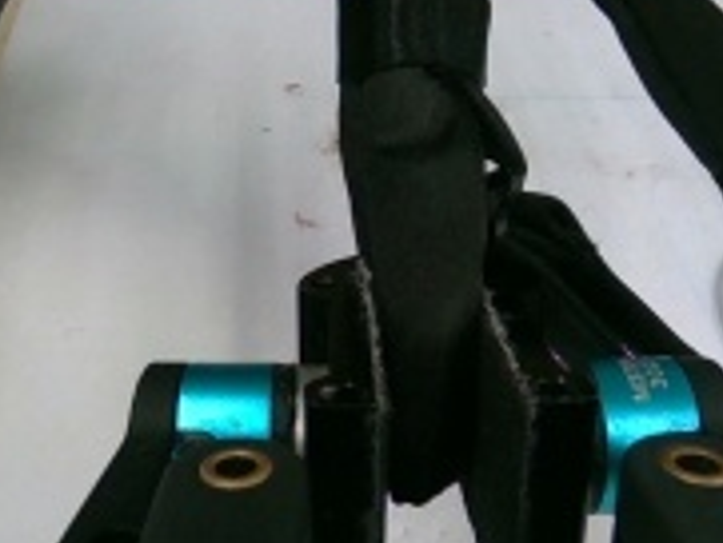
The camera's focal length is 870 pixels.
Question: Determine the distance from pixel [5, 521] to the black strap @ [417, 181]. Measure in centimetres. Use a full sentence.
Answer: distance from pixel [5, 521] to the black strap @ [417, 181] is roughly 22.2 centimetres

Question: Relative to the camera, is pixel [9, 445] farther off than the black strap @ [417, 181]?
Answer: yes

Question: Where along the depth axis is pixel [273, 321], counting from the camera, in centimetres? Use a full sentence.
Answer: The z-distance from the camera to pixel [273, 321] is 31.7 centimetres.

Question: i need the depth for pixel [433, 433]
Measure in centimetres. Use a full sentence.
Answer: Pixel [433, 433] is at a depth of 8.5 centimetres.

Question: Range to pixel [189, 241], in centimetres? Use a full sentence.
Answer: In this image, the depth of pixel [189, 241] is roughly 34.4 centimetres.

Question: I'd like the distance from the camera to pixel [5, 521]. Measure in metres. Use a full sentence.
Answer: Looking through the camera, pixel [5, 521] is about 0.252 metres away.

